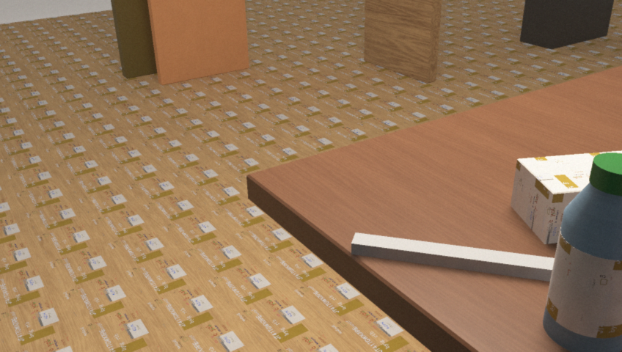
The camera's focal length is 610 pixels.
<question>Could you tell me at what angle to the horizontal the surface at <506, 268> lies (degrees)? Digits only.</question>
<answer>89</answer>
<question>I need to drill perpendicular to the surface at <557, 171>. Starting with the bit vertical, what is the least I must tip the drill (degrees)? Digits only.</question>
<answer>0</answer>
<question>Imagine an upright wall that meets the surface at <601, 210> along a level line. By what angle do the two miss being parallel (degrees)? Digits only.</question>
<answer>27</answer>
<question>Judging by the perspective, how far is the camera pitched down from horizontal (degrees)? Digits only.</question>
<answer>27</answer>
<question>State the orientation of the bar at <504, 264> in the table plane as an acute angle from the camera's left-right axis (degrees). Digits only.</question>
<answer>15</answer>
